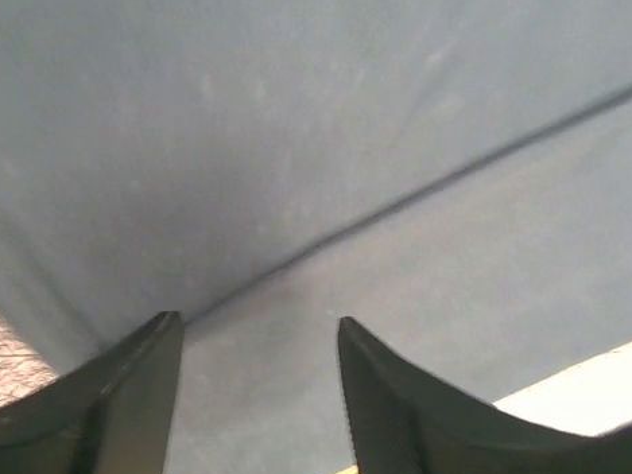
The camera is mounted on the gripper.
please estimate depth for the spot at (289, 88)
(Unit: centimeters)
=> 14.1
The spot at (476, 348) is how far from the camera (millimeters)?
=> 213
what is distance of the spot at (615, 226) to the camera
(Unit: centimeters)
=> 19.8
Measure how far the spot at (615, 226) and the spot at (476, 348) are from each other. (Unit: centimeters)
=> 6.5
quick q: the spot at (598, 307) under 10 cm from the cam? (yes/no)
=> no
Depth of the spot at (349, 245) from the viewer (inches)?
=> 6.8
